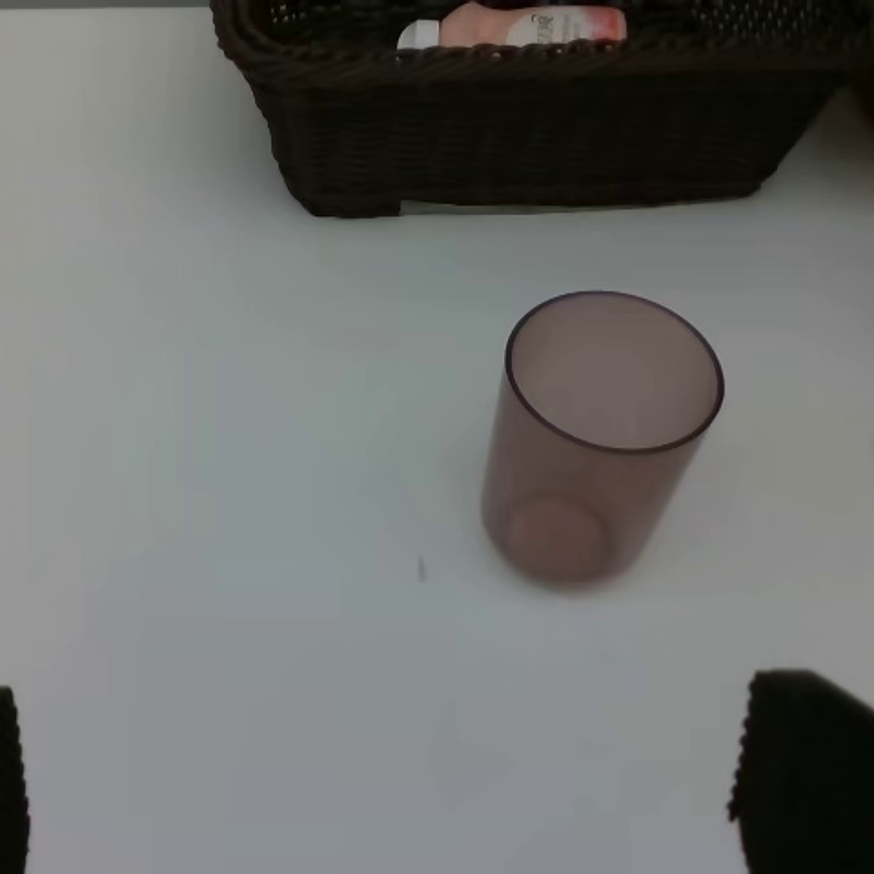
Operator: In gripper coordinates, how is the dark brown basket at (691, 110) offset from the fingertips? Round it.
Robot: 15 centimeters right / 2 centimeters up / 40 centimeters forward
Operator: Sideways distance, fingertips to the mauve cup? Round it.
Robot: 9 centimeters right
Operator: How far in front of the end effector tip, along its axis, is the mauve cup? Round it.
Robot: About 26 centimeters
